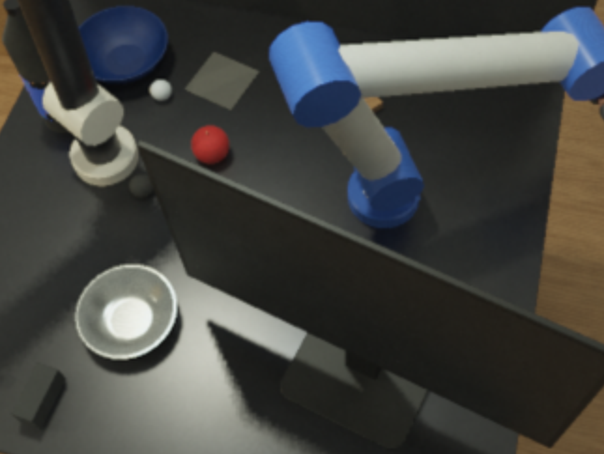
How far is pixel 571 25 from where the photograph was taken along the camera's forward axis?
1281 mm

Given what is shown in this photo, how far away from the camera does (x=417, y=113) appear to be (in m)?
1.639

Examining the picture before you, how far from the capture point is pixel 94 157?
1.553 m

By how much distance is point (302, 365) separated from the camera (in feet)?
4.597

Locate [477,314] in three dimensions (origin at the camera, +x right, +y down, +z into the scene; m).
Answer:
(0.200, 0.100, 0.969)

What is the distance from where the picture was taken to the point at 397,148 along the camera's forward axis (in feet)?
4.690

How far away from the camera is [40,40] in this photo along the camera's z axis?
50.51 inches

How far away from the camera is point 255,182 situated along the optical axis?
158.2 cm

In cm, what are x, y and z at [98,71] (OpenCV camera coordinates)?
(-40.5, -31.0, 170.4)

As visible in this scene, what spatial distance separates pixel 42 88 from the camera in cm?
153.1

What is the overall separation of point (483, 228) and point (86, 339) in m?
0.706

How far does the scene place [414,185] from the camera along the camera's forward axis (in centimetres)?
143.7

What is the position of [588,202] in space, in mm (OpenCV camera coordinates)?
(835, -72, 2464)
